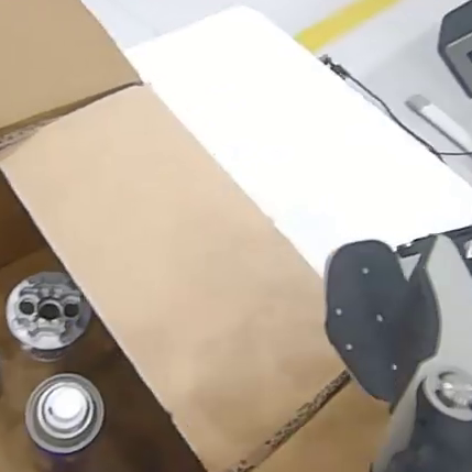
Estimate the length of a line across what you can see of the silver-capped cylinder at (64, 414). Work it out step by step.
Real span ~ 4.4 cm
Edge pixels: (38, 384), (91, 445)
Span in pixels = sqrt((91 - 38)**2 + (445 - 384)**2) = 81 px
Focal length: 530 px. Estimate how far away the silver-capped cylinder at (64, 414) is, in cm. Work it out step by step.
Depth = focal length * real span / span in pixels = 530 * 4.4 / 81 = 28.8 cm
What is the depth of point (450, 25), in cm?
22.1
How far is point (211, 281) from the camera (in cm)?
29.8
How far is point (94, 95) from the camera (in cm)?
35.3
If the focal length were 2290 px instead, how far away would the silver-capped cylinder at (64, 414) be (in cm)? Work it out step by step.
Depth = focal length * real span / span in pixels = 2290 * 4.4 / 81 = 124.4 cm
